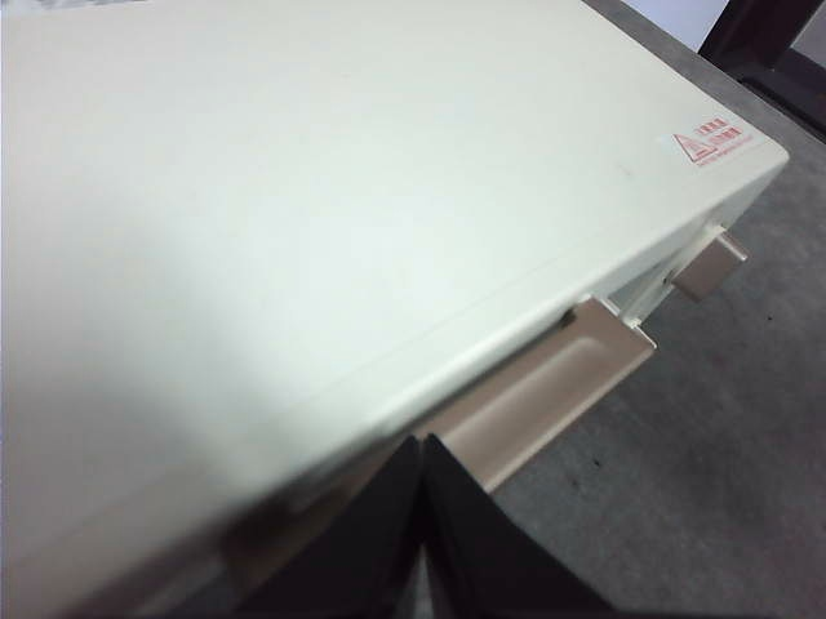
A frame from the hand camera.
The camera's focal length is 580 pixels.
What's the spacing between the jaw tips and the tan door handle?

The distance separating the tan door handle from the fingertips is 0.060 m.

